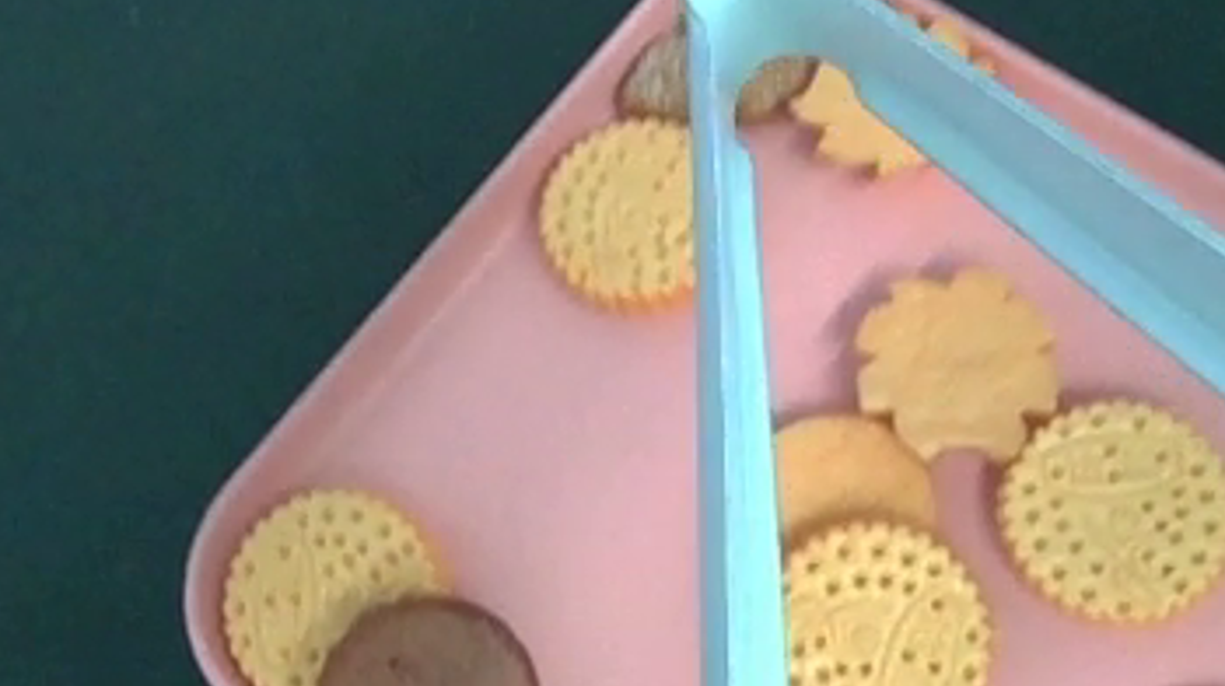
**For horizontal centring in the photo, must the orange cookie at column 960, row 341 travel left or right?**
left

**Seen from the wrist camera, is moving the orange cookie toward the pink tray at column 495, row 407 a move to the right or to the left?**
left

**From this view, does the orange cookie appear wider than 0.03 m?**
yes

